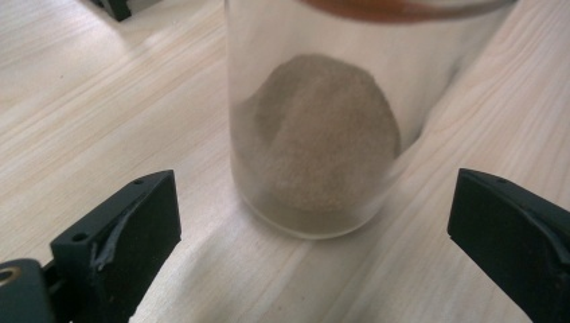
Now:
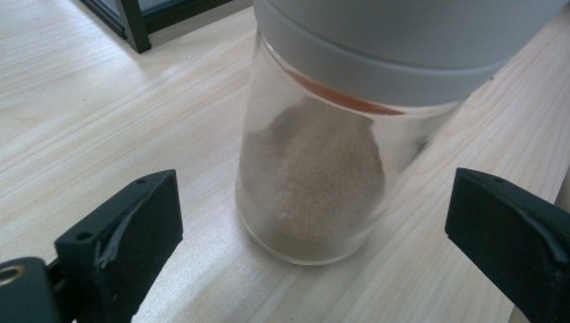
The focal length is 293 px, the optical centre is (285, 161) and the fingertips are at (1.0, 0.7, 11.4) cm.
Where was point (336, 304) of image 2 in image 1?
[351, 280]
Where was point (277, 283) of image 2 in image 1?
[285, 260]
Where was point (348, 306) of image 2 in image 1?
[365, 280]
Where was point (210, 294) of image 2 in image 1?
[212, 276]
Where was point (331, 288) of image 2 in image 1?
[344, 262]
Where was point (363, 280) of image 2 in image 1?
[380, 252]
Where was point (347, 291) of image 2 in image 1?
[363, 264]
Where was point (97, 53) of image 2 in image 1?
[72, 24]
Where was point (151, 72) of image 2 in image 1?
[133, 41]
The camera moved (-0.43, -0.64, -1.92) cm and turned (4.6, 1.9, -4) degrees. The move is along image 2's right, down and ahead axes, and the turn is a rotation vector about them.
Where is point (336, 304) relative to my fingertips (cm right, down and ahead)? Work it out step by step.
In image 1: (351, 280)
Lens distortion: small
With the camera's turn undone = (351, 280) rotated by (-4.6, -1.9, 4) degrees = (334, 312)
Parallax in y = 312 − 304 = 8 px, too small to triangulate
Estimated depth ≈ 15.7 cm
Right of the camera = (x − centre x) × depth ÷ focal length = (336 − 285) × 15.7 ÷ 293 = 2.7 cm
Down from the camera = (y − centre y) × depth ÷ focal length = (304 − 161) × 15.7 ÷ 293 = 7.7 cm
Offset = (right, down, depth) − fingertips = (2.7, 7.7, 15.7) − (1.0, 0.7, 11.4) = (1.7, 7.0, 4.3) cm
Is that point where the fingertips would close? no
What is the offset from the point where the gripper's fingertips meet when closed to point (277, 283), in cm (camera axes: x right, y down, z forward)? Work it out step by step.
In image 1: (285, 260)
Lens distortion: small
With the camera's turn undone = (285, 260) rotated by (-4.6, -1.9, 4) degrees = (267, 286)
Parallax in x = 267 − 277 = -10 px
Pixels from centre = 267 − 285 = -18 px
Depth = (focal length × move right − pixels from centre × move ahead) ÷ parallax = (293 × (-0.43) − (-18) × (-1.92)) ÷ (-10) = (-125.99 − 34.56) ÷ (-10) = -160.55 ÷ (-10) = 16.1 cm
Right of the camera = (x − centre x) × depth ÷ focal length = (277 − 285) × 16.1 ÷ 293 = -0.4 cm
Down from the camera = (y − centre y) × depth ÷ focal length = (283 − 161) × 16.1 ÷ 293 = 6.7 cm
Offset = (right, down, depth) − fingertips = (-0.4, 6.7, 16.1) − (1.0, 0.7, 11.4) = (-1.4, 6.0, 4.7) cm
Is that point where the fingertips would close? no
